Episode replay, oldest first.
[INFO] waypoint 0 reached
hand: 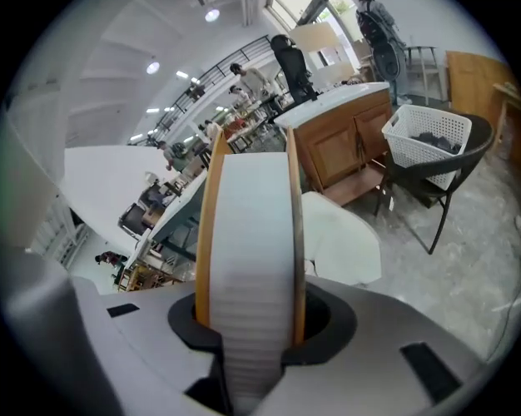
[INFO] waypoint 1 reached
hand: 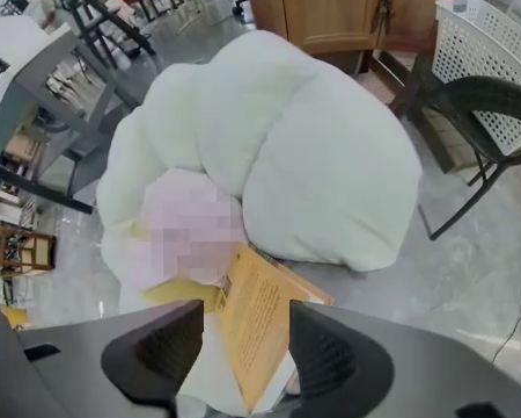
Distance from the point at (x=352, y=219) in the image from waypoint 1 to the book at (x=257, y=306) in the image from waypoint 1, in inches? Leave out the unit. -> 6.2
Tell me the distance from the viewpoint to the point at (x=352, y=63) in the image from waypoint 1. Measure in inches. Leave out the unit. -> 27.7
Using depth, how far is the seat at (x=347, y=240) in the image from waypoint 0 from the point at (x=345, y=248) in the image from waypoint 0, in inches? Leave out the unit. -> 1.0
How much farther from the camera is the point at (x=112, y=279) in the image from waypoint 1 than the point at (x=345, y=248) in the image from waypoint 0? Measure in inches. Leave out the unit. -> 17.2
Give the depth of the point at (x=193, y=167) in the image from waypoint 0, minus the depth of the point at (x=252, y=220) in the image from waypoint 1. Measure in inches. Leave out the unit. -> 69.0
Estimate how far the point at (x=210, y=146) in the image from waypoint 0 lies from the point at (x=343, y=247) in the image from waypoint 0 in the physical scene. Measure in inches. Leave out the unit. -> 60.1
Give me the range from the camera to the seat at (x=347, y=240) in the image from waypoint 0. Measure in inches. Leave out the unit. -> 13.1
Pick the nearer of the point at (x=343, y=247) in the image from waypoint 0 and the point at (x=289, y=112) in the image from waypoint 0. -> point at (x=343, y=247) in the image from waypoint 0
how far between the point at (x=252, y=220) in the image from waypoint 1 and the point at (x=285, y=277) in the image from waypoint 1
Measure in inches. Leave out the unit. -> 5.5
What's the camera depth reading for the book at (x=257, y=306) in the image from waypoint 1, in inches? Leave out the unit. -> 8.4
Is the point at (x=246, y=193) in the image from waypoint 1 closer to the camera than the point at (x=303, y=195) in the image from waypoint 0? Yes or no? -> Yes.
